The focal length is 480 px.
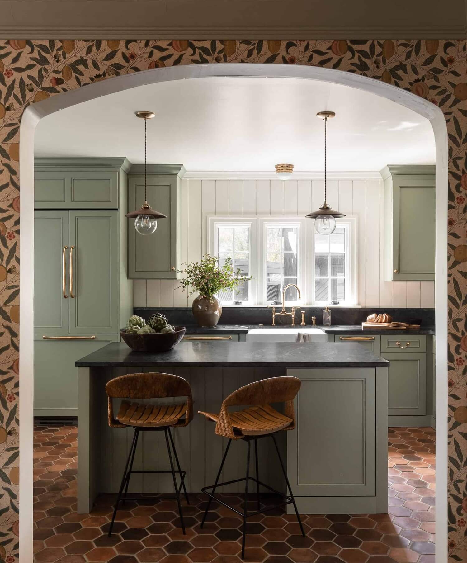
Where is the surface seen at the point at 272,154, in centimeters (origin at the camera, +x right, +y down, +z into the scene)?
(38, -123, 461)

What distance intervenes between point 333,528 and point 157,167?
12.3 ft

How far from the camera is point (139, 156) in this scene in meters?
4.71

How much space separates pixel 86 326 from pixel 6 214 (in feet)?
10.1

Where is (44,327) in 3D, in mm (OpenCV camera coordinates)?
(-1897, 460, 4770)

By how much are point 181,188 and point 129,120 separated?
1.91m

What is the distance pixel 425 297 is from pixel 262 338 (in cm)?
203

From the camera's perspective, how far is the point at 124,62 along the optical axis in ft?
6.06

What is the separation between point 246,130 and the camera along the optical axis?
3.84 metres

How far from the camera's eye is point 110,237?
4789 mm

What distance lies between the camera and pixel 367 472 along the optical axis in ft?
9.66

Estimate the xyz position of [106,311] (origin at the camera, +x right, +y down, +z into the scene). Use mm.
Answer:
(-1285, 306, 4801)

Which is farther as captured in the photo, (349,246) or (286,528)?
(349,246)

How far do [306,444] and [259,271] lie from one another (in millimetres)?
2849

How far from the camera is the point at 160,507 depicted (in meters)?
3.03

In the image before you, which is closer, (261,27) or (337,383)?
(261,27)

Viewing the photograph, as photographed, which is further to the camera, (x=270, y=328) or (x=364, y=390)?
(x=270, y=328)

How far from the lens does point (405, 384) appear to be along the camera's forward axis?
4.79m

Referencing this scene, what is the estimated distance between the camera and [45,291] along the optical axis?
479 cm

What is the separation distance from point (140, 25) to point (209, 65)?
0.30 metres

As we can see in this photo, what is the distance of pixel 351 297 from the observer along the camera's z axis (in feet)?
18.1

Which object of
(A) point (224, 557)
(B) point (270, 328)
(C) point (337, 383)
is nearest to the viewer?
(A) point (224, 557)

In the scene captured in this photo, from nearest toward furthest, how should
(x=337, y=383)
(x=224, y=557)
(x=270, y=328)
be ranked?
(x=224, y=557)
(x=337, y=383)
(x=270, y=328)
